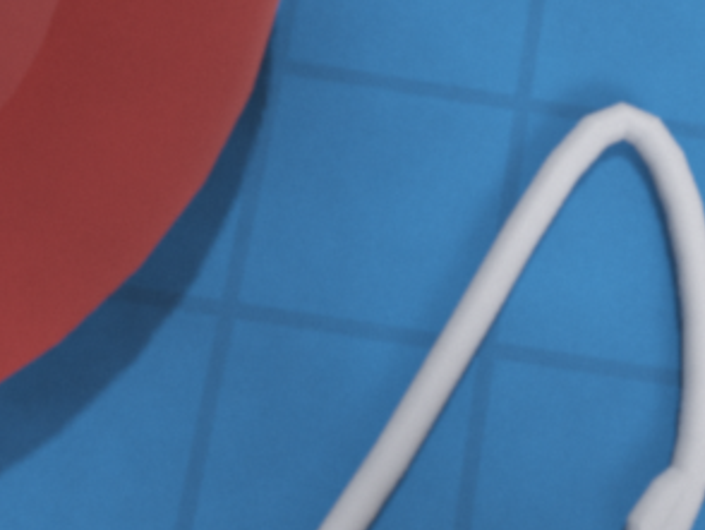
Input: Camera-to-point column 528, row 272 range (m)? Leave out the unit.
Output: 0.163
Input: Compute the depth of point column 214, row 111 in camera coordinates. In m, please. Leave out the unit.
Output: 0.153
Input: What distance is point column 303, row 70 from the camera at (m)? Leave out the unit.
Output: 0.171
Input: Distance of point column 384, row 34 from the lens (m)? Leave out the unit.
Output: 0.171
Input: What distance is point column 32, row 418 from the camera at (m)? Leave out the unit.
Output: 0.163
